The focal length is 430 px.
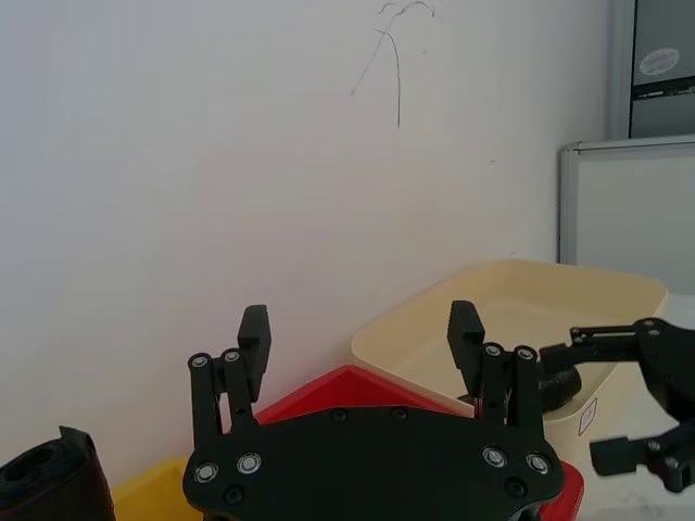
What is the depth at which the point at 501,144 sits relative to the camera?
25.66 inches

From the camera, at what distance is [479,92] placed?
596 mm

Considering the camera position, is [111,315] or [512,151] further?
[512,151]

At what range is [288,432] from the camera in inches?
4.56

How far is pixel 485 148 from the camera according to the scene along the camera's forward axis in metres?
0.63

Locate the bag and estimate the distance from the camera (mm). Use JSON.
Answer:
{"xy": [48, 482], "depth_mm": 211}

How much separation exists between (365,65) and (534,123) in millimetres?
393

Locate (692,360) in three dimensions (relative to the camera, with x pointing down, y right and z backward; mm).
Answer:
(52, 180, -221)

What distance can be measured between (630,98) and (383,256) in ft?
2.51

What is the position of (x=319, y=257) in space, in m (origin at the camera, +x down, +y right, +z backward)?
(-0.004, -0.028, -0.454)

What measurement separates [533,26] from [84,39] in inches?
25.47

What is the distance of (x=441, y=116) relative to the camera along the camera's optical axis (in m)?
0.55

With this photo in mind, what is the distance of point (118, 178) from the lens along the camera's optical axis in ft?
1.02

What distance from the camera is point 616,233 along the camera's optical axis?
75.1 cm

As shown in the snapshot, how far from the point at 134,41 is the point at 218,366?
0.27 m

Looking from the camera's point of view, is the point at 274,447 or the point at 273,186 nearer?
the point at 274,447

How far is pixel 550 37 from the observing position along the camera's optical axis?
2.319ft

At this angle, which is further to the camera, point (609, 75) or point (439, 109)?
point (609, 75)
